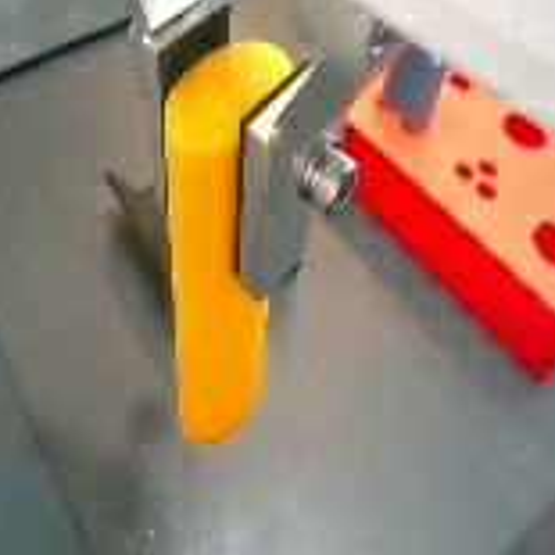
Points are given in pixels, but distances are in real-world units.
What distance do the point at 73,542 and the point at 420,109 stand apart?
0.35 metres

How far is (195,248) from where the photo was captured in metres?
0.14

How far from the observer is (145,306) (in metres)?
0.41

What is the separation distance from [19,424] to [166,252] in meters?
0.14

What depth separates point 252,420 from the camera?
1.257ft

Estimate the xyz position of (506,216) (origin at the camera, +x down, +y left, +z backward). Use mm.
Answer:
(-33, -168, -443)

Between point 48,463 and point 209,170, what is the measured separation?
0.911ft

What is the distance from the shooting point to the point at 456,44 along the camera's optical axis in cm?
6.8

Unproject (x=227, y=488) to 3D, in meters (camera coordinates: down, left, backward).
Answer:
(0.103, 0.033, -0.356)

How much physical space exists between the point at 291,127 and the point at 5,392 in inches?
12.01

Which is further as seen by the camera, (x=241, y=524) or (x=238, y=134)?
(x=241, y=524)

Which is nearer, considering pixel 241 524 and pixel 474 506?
pixel 241 524

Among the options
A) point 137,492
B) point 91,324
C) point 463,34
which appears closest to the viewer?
point 463,34

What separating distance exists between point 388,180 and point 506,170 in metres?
0.09

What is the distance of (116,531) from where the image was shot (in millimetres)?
330

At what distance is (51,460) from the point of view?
34.5 centimetres

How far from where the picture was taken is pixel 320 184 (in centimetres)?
11.2

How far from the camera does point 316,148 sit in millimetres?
112

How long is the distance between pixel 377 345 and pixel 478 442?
84 mm

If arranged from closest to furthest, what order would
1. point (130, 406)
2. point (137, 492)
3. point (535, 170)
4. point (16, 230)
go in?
point (137, 492)
point (130, 406)
point (16, 230)
point (535, 170)

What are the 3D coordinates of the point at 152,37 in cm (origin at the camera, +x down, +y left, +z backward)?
(-4.2, 2.9, -12.9)

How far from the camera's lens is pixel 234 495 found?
354mm
